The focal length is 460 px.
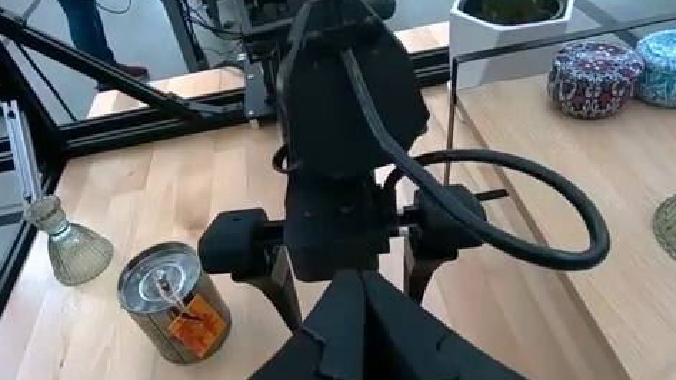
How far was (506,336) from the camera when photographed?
404 mm

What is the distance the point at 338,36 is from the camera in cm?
19.3

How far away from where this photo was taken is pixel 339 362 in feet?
0.206

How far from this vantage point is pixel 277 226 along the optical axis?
1.034 feet

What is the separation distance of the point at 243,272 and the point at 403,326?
242 mm

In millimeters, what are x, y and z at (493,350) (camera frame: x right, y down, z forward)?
(133, 139, 395)

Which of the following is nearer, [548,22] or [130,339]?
[130,339]

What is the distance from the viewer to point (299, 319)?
345mm

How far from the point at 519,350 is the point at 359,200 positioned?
0.243 metres

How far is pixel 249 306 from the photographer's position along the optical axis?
1.501 feet

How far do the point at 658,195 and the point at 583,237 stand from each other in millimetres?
64

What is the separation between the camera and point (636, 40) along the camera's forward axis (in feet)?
1.280

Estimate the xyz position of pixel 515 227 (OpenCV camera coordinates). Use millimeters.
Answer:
(184, 40, 489)

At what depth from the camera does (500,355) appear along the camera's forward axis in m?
0.391

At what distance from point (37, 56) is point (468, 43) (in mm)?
636

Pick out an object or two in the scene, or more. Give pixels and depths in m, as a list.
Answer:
- dark speckled round holder [596,76]: 0.351 m

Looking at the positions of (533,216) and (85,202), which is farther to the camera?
(85,202)

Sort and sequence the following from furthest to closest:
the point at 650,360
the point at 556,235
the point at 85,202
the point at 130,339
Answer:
the point at 85,202 → the point at 130,339 → the point at 556,235 → the point at 650,360
